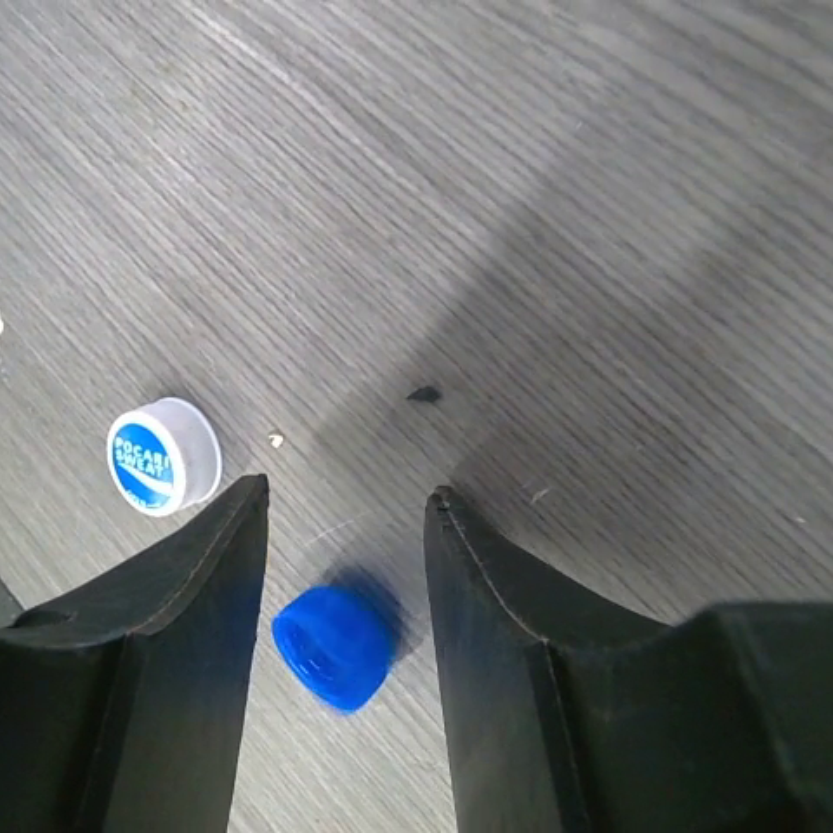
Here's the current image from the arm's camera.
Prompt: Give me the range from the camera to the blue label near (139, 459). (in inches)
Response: 7 in

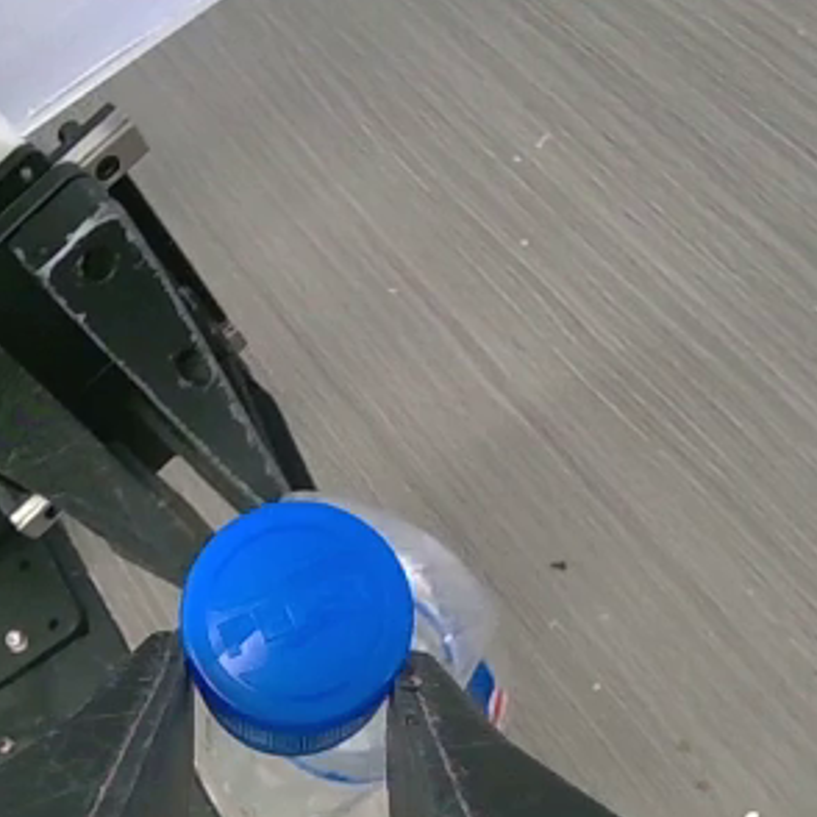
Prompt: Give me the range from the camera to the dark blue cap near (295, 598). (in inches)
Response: 5 in

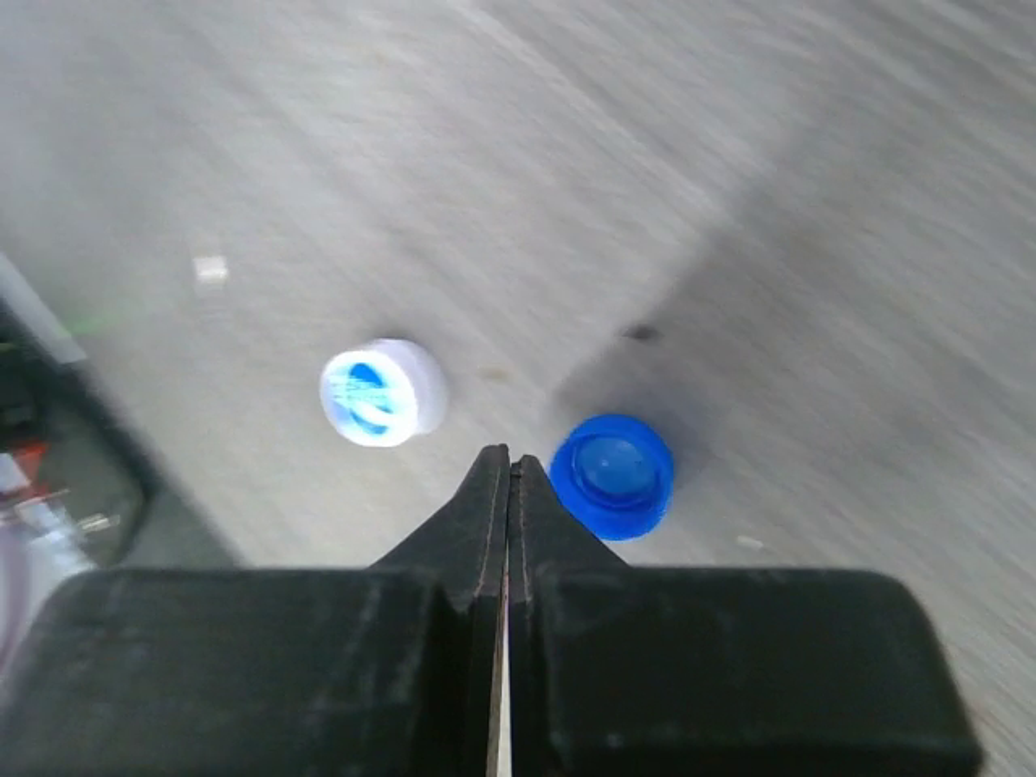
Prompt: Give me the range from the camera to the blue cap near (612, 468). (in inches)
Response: 6 in

